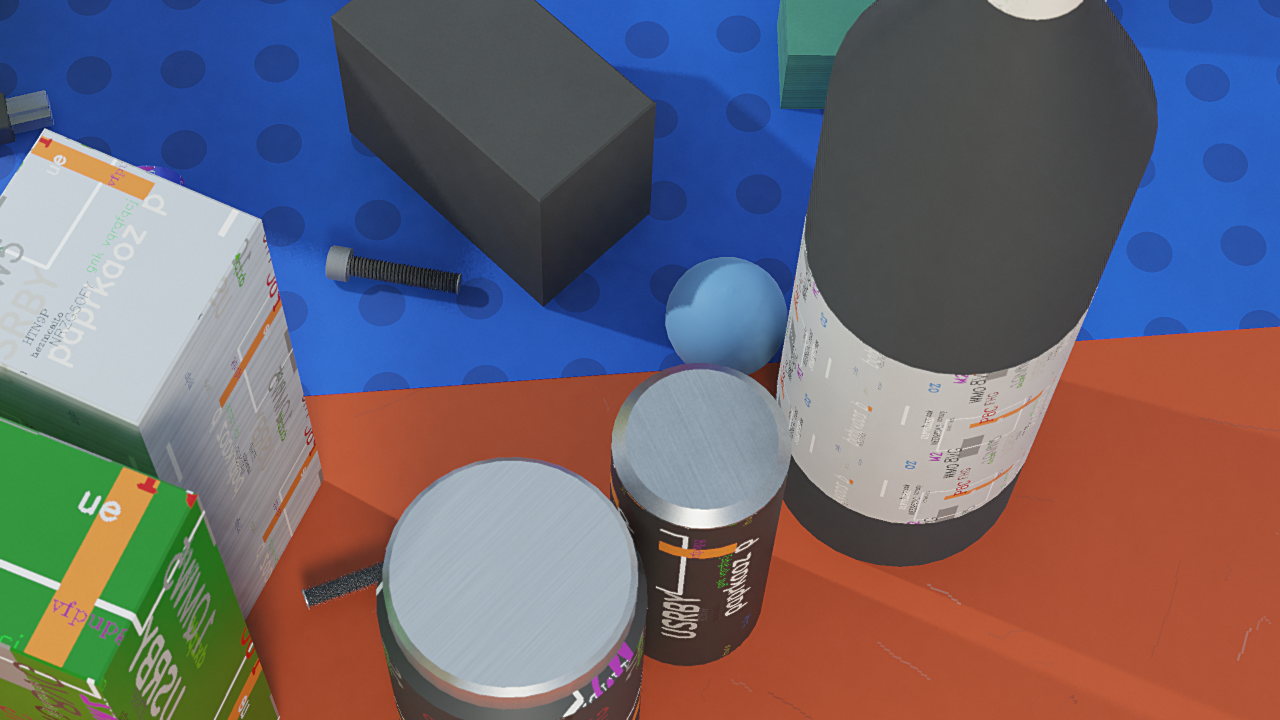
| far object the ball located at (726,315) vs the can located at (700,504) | the ball |
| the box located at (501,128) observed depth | 82.8 cm |
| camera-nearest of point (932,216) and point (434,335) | point (932,216) |
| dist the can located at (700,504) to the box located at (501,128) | 17.9 cm |
